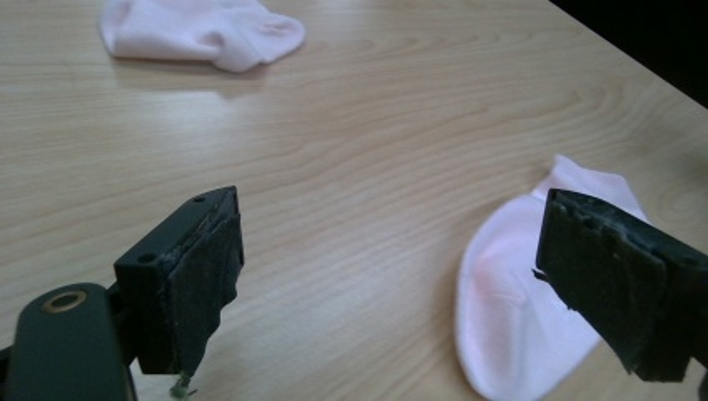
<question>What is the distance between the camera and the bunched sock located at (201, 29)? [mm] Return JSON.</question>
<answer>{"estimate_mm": 207}</answer>
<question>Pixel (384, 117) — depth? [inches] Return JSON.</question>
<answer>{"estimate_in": 9.1}</answer>
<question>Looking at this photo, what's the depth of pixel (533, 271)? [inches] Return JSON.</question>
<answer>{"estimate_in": 6.7}</answer>
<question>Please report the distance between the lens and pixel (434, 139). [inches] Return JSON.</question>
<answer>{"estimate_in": 9.1}</answer>
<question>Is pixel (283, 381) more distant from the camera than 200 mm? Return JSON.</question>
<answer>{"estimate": false}</answer>
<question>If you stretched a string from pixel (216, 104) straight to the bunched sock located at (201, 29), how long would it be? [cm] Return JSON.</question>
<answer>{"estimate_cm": 4.9}</answer>
